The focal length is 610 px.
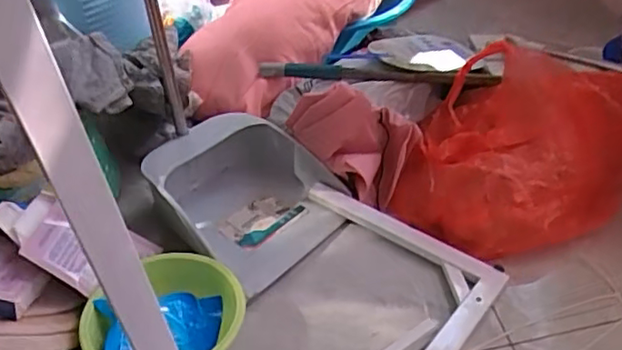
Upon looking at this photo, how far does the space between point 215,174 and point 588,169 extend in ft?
1.921

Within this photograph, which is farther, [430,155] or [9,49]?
[430,155]

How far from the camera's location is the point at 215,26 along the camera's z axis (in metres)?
1.131

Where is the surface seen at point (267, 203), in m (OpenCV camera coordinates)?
(-0.067, 0.044, 0.961)

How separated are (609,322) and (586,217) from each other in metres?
0.168

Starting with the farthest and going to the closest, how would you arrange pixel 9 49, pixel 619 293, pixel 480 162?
pixel 480 162 > pixel 619 293 > pixel 9 49

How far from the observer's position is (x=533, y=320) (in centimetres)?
78.0

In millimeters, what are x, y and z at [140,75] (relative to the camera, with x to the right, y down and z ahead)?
(-262, -152, 954)

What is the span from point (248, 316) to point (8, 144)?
1.228 ft

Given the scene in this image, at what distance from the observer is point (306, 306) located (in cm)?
81.5

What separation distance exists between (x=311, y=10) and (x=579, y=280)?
62.8 cm

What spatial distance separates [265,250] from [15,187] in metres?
0.346

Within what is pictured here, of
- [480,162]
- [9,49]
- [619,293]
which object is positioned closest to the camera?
[9,49]

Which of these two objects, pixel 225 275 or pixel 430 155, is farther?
pixel 430 155

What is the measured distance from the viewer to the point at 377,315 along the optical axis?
2.697ft

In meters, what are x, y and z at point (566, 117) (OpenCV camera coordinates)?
(0.357, -0.080, 0.847)

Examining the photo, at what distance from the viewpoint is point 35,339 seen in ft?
2.442

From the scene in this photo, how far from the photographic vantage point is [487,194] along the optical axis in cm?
83.5

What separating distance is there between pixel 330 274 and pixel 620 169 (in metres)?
0.426

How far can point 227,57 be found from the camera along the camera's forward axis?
1134 mm

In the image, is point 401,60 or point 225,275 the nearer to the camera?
point 225,275

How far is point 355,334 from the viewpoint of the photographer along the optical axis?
2.596ft

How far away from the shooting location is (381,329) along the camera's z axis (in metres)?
0.787
